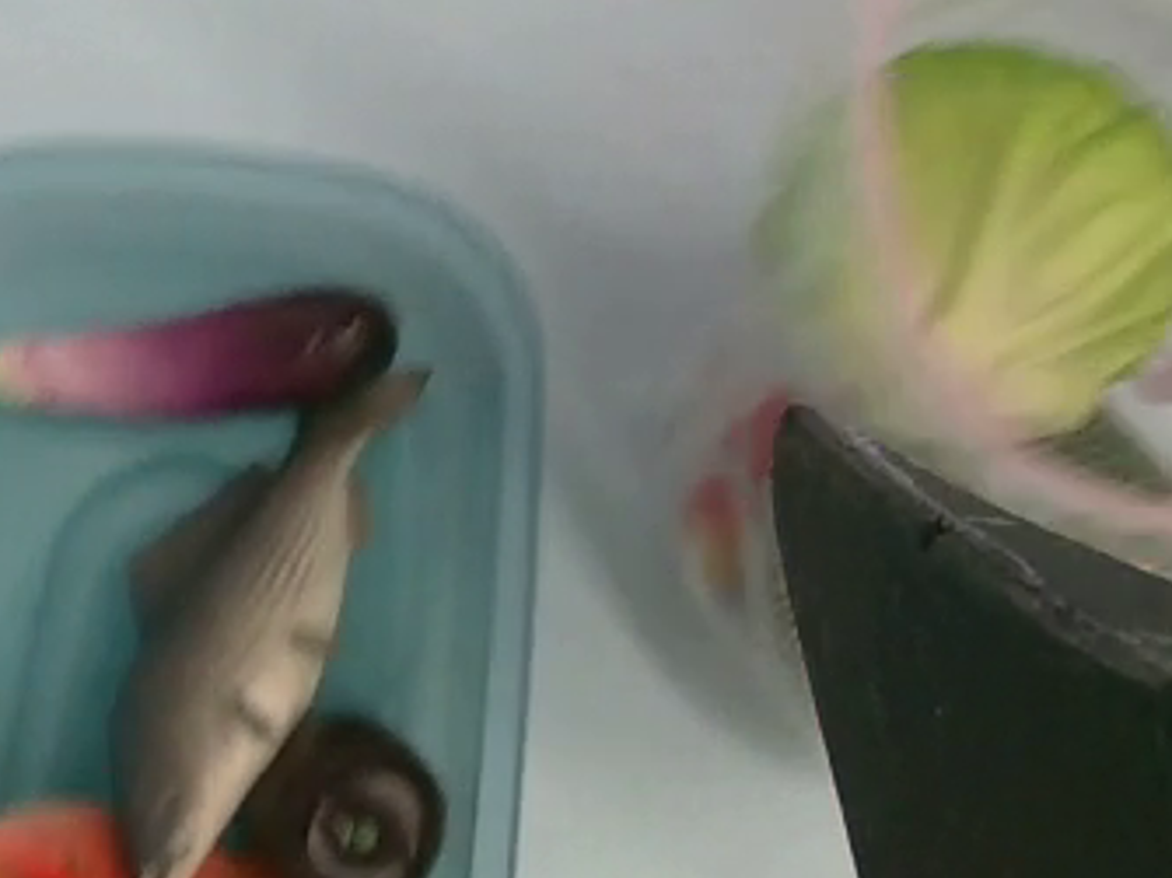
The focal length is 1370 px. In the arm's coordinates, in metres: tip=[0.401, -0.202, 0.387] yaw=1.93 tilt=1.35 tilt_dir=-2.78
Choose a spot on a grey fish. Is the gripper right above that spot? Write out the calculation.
Grey fish: pixel (236, 592)
Where the gripper would land: (396, 772)
Gap right in the picture ≈ -0.052 m
Gap up in the picture ≈ 0.055 m
Picture right, in the arm's axes = (cos(yaw), sin(yaw)) = (cos(1.93), sin(1.93)) = (-0.352, 0.936)
Picture up, in the arm's axes = (-sin(yaw), cos(yaw)) = (-0.936, -0.352)
Move = gap right · picture right + gap up · picture up = -0.052 · (-0.352, 0.936) + 0.055 · (-0.936, -0.352) = (-0.033, -0.068) m
New position = tip + move = (0.401, -0.202) + (-0.033, -0.068) = (0.368, -0.270) m
Distance to move = √((-0.033)² + (-0.068)²) = 0.076 m
Lined up (within 0.02 m)? 0.076 ≥ 0.02, so no
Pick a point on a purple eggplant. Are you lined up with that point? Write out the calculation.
Purple eggplant: pixel (299, 348)
Where the gripper would land: (396, 772)
Gap right in the picture ≈ -0.034 m
Gap up in the picture ≈ 0.144 m
Picture right, in the arm's axes = (cos(yaw), sin(yaw)) = (cos(1.93), sin(1.93)) = (-0.352, 0.936)
Picture up, in the arm's axes = (-sin(yaw), cos(yaw)) = (-0.936, -0.352)
Move = gap right · picture right + gap up · picture up = -0.034 · (-0.352, 0.936) + 0.144 · (-0.936, -0.352) = (-0.123, -0.083) m
New position = tip + move = (0.401, -0.202) + (-0.123, -0.083) = (0.278, -0.285) m
Distance to move = √((-0.123)² + (-0.083)²) = 0.148 m
Lined up (within 0.02 m)? 0.148 ≥ 0.02, so no
